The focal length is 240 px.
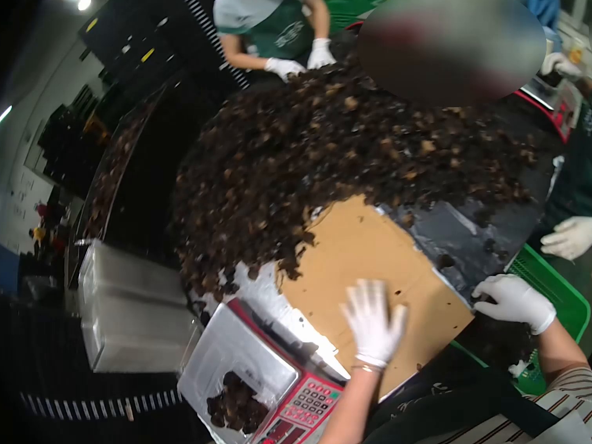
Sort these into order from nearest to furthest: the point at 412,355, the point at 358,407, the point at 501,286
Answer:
the point at 501,286
the point at 358,407
the point at 412,355

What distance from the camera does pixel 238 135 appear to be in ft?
1.774

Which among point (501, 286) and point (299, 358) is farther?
point (299, 358)

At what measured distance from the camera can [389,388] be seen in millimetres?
355

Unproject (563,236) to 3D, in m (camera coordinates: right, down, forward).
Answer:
(0.481, 0.025, 0.229)

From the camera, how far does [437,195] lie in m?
0.446

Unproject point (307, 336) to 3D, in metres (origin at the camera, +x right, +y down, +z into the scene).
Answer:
(0.016, 0.240, 0.467)

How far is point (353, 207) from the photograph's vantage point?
20.32 inches

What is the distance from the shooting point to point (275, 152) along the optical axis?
58.6cm

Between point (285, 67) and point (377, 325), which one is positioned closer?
point (377, 325)

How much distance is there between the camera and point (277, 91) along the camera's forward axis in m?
0.584

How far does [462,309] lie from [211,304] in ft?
1.910

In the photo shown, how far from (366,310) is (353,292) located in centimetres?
4.6

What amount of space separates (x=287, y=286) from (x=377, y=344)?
9.41 inches

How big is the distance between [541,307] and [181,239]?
80.8 centimetres

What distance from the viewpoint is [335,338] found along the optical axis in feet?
1.441

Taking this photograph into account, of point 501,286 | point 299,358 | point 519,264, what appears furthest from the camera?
point 519,264

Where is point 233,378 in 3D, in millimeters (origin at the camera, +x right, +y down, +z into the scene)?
(-124, 264, 344)

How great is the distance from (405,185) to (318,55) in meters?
0.573

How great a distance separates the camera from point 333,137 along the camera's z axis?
51.2cm

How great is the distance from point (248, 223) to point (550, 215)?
2.669 feet

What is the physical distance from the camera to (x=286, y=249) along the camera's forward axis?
52.9cm
